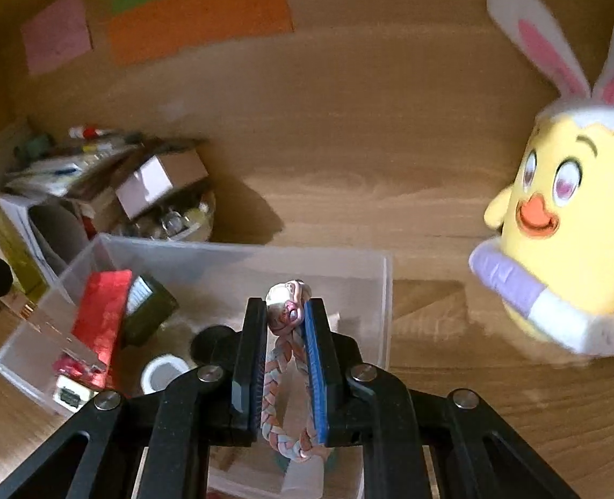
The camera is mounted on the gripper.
**Distance from the red packet at pixel 102,317 to the bench at pixel 448,204? Give it in centimeters.**
33.3 centimetres

**What's the 3D distance point 196,297 to point 236,474? Give it in centimeters.**
16.0 centimetres

**Find the distance between point 410,178 and point 40,77. Give it in centimeters.**
49.6 centimetres

**Estimate the distance that separates point 419,215 and point 538,120. Give it in centimeters.**
16.0 centimetres

